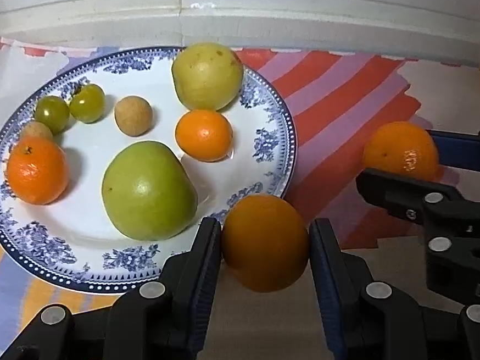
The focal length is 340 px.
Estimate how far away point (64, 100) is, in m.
0.217
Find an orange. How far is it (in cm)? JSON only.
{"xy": [263, 240], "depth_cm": 10.5}
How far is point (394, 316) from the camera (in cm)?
6.4
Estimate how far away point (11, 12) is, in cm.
26.3
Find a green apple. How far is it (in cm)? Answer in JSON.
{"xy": [148, 193], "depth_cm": 14.2}
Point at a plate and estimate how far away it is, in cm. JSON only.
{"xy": [68, 243], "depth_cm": 15.3}
